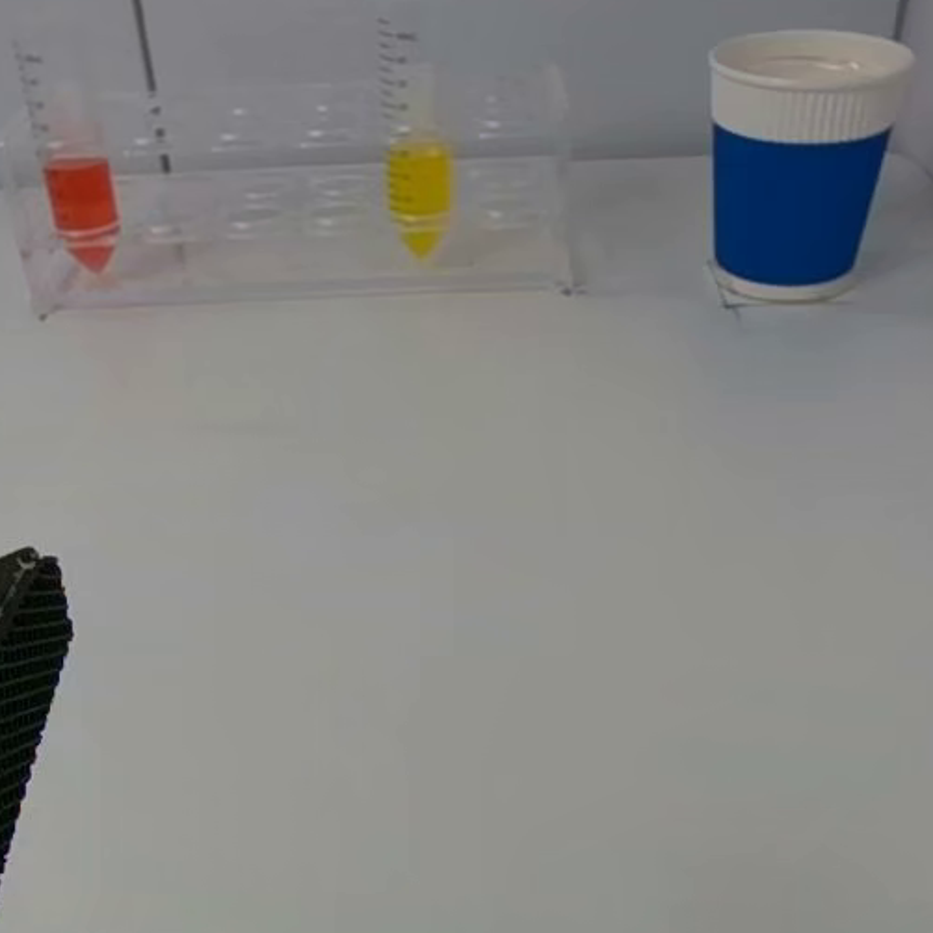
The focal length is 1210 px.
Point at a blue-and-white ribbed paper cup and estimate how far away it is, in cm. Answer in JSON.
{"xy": [803, 84], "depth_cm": 43.9}
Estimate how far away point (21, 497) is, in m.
0.411
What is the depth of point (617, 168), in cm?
64.2
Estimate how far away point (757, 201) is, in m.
0.474
